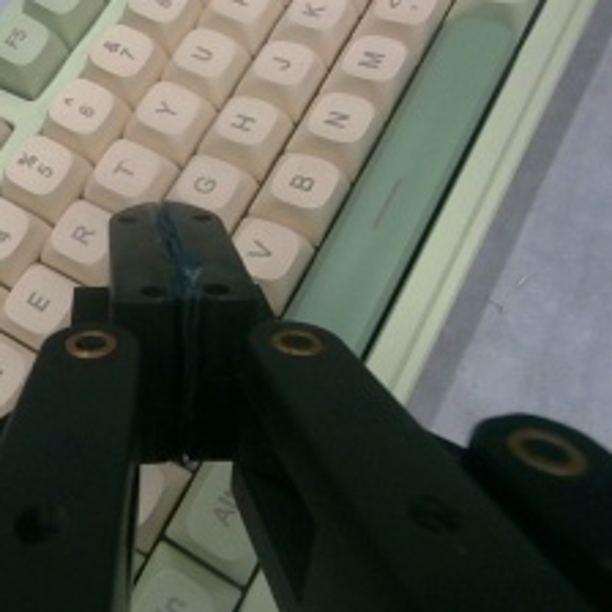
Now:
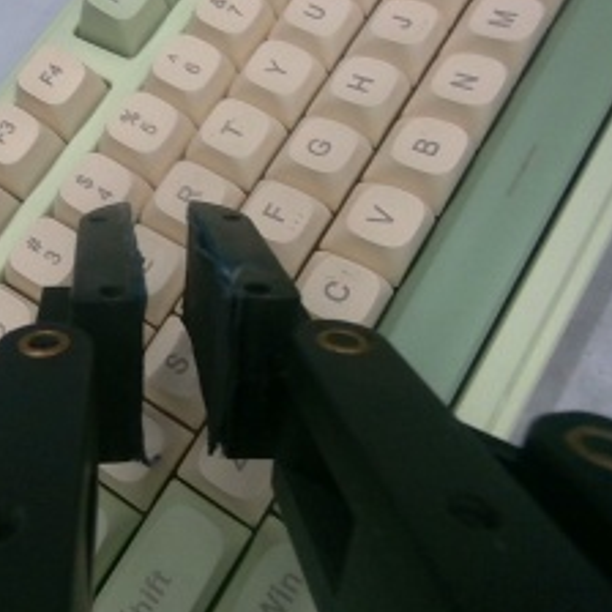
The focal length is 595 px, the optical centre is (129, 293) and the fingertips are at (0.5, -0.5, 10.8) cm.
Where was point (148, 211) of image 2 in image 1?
[46, 250]
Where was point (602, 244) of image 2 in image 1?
[464, 268]
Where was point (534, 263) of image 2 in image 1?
[404, 286]
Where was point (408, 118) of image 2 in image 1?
[287, 156]
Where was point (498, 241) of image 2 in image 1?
[366, 271]
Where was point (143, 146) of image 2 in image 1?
[40, 188]
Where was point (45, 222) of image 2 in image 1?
out of view
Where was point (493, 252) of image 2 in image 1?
[362, 281]
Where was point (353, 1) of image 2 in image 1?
[239, 44]
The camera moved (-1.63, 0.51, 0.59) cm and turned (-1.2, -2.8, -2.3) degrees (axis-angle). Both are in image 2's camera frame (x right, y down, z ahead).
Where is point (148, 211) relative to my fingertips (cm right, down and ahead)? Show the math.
In image 1: (46, 250)
Lens distortion: small
Corrected for the turn = (46, 250) rotated by (1.2, 2.8, 2.3) degrees = (77, 235)
Disparity in x = 77 − 148 = -71 px
Pixels from centre = 77 − 129 = -52 px
Depth = (focal length × move right − pixels from centre × move ahead) ÷ disparity = (595 × (-1.63) − (-52) × 0.59) ÷ (-71) = (-969.85 − (-30.68)) ÷ (-71) = -939.17 ÷ (-71) = 13.2 cm
Right of the camera = (x − centre x) × depth ÷ focal length = (148 − 129) × 13.2 ÷ 595 = 0.4 cm
Down from the camera = (y − centre y) × depth ÷ focal length = (211 − 293) × 13.2 ÷ 595 = -1.8 cm
From the fingertips = (right, down, depth) − fingertips = (0.4, -1.8, 13.2) − (0.5, -0.5, 10.8) = (-0.1, -1.3, 2.4) cm
If I closed now, would that point be between the fingertips? no
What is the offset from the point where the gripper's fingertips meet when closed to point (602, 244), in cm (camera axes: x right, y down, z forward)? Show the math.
In image 1: (464, 268)
Lens distortion: small
Corrected for the turn = (464, 268) rotated by (1.2, 2.8, 2.3) degrees = (505, 269)
Disparity in x = 505 − 602 = -97 px
Pixels from centre = 505 − 129 = 376 px
Depth = (focal length × move right − pixels from centre × move ahead) ÷ disparity = (595 × (-1.63) − 376 × 0.59) ÷ (-97) = (-969.85 − 221.84) ÷ (-97) = -1191.69 ÷ (-97) = 12.3 cm
Right of the camera = (x − centre x) × depth ÷ focal length = (602 − 129) × 12.3 ÷ 595 = 9.8 cm
Down from the camera = (y − centre y) × depth ÷ focal length = (244 − 293) × 12.3 ÷ 595 = -1.0 cm
From the fingertips = (right, down, depth) − fingertips = (9.8, -1.0, 12.3) − (0.5, -0.5, 10.8) = (9.3, -0.5, 1.5) cm
If I closed now, would that point be between the fingertips? no
